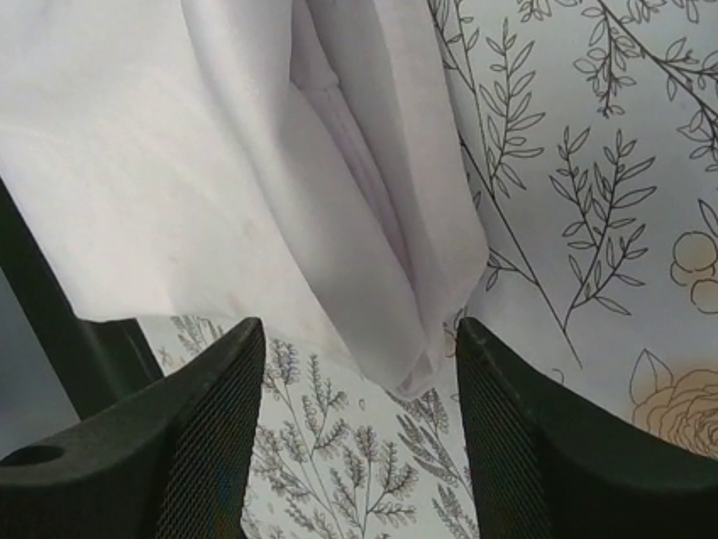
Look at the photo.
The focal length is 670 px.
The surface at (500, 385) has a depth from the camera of 10.4 cm.
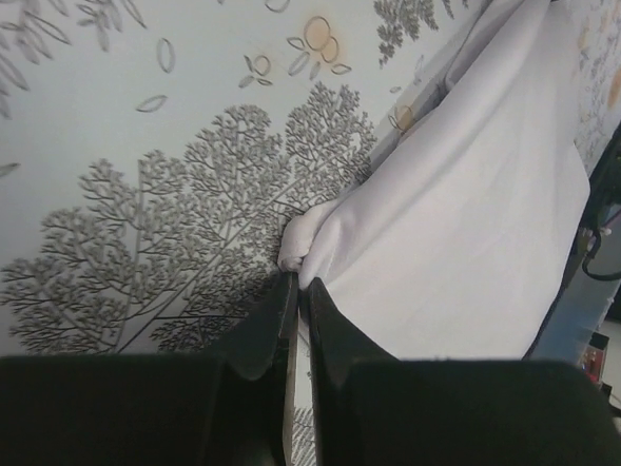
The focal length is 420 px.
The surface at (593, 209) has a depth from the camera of 45.0 cm.
